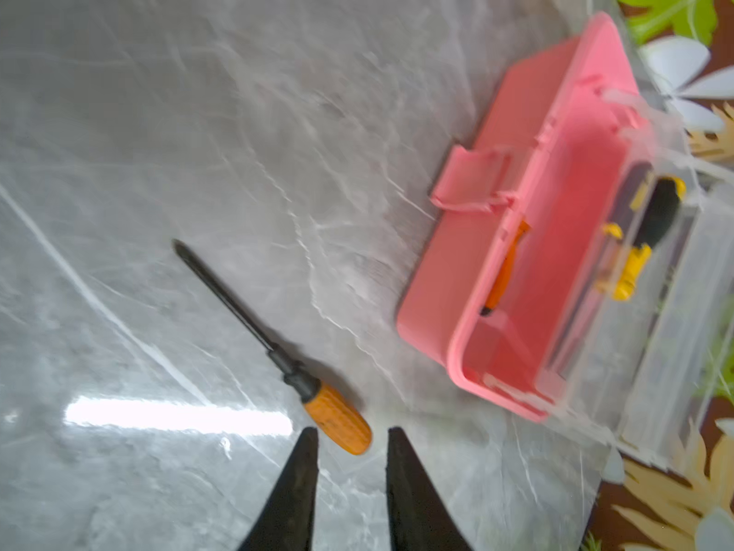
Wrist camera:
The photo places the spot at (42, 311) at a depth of 14.1 cm.
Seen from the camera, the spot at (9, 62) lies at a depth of 12.3 cm.
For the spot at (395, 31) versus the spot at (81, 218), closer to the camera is the spot at (81, 218).
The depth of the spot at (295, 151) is 19.4 cm.
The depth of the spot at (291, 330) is 21.2 cm.
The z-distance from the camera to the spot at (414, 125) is 23.9 cm.
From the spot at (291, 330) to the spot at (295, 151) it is 11.1 cm.
